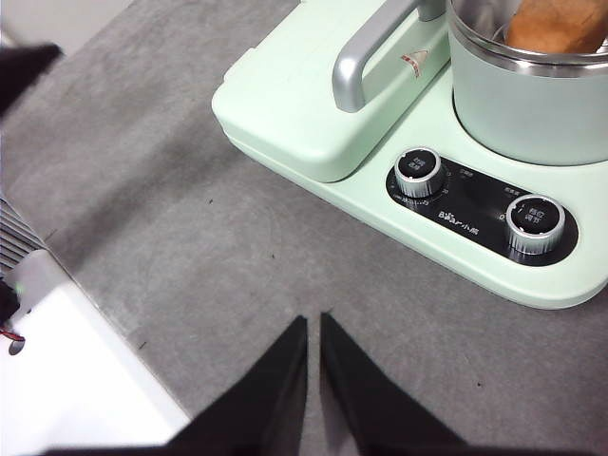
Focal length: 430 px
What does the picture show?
It shows a mint-green cooking appliance with a metal pot on a gray surface, seen from a gripper's camera.
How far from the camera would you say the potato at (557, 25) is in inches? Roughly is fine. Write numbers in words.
Ten inches
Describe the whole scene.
A mint-green kitchen appliance with two control knobs sits on a gray surface. A metal pot on its right side holds an orange-brown item, and a silver handle stands on the flat section at left. Dark gripper parts show at the edges, and a white surface is in the lower left.
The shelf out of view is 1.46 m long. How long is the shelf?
The shelf is 1.46 m long.
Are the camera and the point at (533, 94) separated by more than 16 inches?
No
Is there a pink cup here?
No, there is no pink cup in view.
